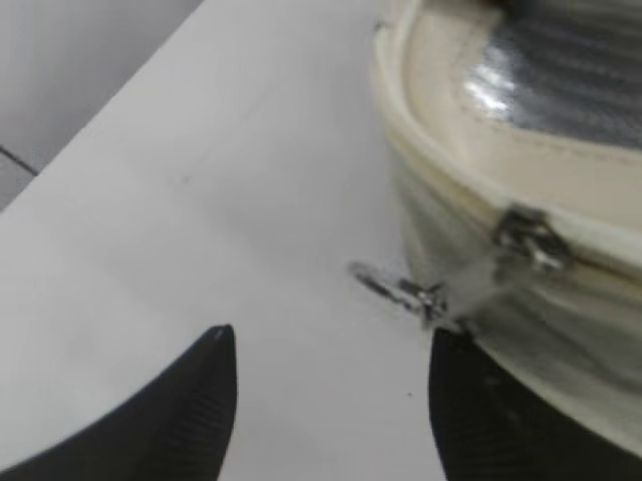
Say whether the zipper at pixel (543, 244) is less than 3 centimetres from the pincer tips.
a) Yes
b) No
b)
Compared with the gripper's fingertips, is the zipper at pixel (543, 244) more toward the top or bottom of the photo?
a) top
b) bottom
a)
